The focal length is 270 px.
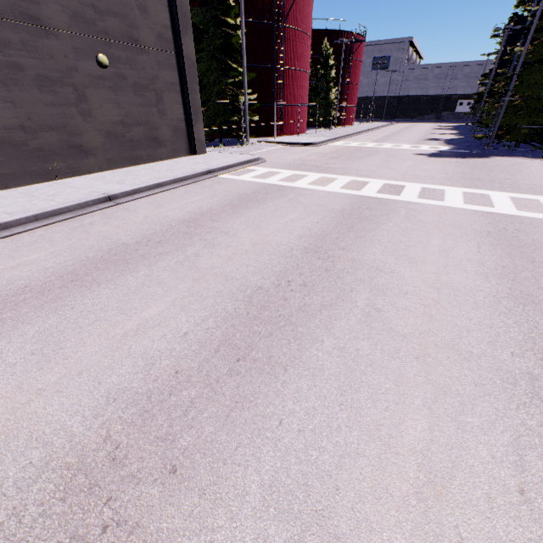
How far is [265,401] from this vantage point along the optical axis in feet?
9.62

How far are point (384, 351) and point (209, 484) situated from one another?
8.07 ft

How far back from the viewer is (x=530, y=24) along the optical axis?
55.3 ft

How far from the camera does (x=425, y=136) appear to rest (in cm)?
3045

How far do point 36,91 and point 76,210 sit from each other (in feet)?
18.0

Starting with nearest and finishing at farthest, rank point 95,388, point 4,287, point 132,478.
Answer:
point 132,478 < point 95,388 < point 4,287

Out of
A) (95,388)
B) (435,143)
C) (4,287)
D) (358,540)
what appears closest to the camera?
(358,540)

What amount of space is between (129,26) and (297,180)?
32.6 ft

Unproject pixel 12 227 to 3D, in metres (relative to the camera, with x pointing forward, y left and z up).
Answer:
(7.09, 6.77, 1.14)

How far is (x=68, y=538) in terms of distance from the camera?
200cm

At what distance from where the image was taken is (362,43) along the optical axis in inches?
1687

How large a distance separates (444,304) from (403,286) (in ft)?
2.22

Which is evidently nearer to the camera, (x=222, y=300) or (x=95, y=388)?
(x=95, y=388)

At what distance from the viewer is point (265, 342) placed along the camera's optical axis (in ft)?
12.1

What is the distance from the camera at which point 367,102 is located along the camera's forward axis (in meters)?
68.9

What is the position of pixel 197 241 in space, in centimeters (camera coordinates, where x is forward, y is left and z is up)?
(650, 178, 72)

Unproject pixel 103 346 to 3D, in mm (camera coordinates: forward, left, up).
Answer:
(3625, 2249, -1003)

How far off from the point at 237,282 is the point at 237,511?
3313 millimetres

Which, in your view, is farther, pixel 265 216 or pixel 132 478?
pixel 265 216

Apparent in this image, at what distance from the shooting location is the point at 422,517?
2.10m

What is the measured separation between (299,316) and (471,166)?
15947mm

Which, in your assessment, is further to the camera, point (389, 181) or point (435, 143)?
point (435, 143)

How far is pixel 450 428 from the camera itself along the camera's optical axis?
268 centimetres
